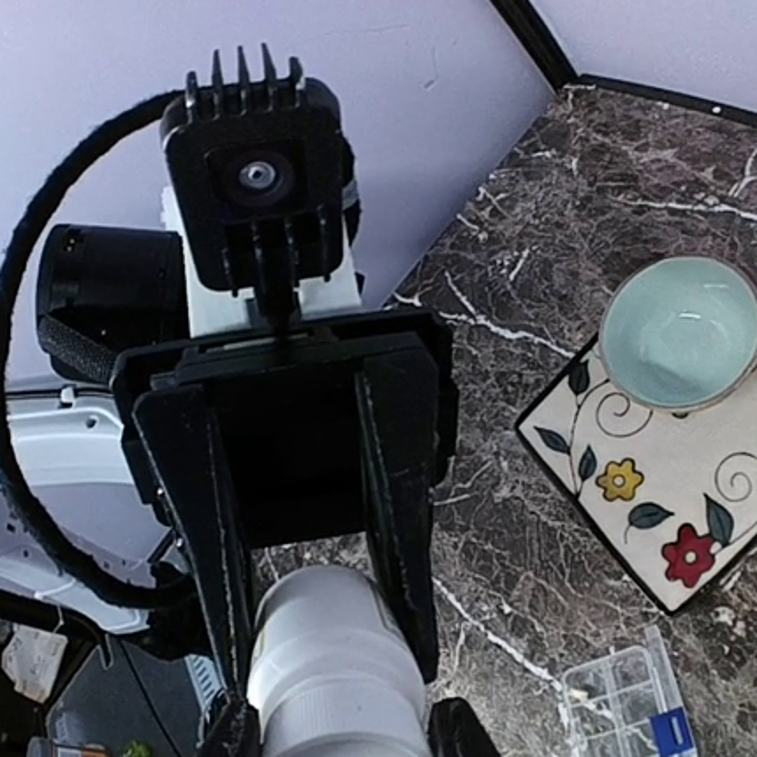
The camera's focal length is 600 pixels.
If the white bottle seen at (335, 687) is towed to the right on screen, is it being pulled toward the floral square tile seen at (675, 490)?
yes
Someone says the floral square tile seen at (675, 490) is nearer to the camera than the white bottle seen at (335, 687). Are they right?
no
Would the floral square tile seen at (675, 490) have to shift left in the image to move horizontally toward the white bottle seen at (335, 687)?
yes
